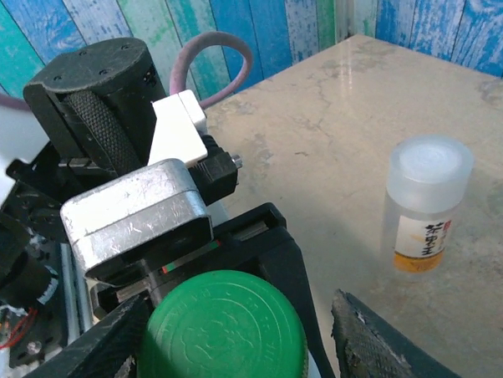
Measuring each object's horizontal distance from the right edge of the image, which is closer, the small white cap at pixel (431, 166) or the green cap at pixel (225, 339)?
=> The small white cap.
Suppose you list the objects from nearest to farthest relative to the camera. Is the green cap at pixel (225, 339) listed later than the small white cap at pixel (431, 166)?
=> No.
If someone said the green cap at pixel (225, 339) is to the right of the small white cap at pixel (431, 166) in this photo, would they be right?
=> No.
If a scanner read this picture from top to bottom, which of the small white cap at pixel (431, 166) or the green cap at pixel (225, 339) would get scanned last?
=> The green cap.
